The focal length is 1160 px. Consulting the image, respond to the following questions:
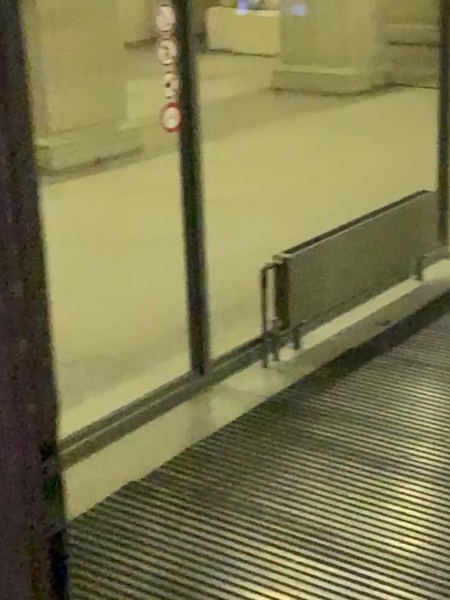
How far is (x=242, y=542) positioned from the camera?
3079mm

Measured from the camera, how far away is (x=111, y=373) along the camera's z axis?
4191mm

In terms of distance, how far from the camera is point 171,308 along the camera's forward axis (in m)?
4.78

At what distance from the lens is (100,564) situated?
3.00 meters

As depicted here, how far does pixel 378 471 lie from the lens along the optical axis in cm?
342

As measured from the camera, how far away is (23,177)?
1.20 metres

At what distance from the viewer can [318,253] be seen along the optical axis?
4.49 meters

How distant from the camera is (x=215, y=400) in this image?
3943 millimetres
